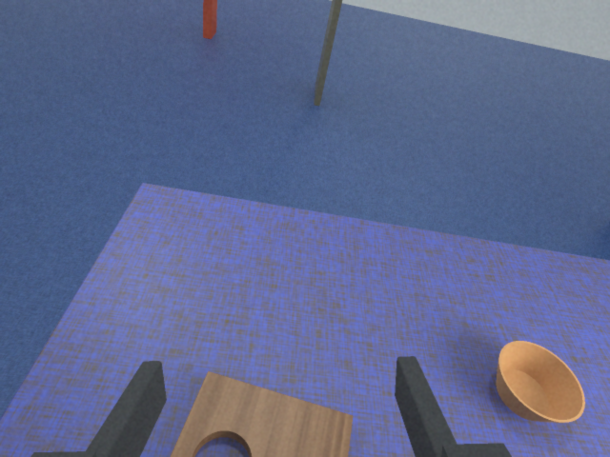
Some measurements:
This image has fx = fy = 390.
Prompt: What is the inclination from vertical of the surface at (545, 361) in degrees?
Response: 22

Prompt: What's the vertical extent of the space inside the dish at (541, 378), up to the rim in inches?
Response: 1.1

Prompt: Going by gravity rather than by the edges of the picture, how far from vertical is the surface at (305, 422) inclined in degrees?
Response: 90

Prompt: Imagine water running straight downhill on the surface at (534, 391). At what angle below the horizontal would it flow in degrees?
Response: 0

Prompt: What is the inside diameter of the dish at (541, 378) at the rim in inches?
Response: 2.8

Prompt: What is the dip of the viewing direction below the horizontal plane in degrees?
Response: 42

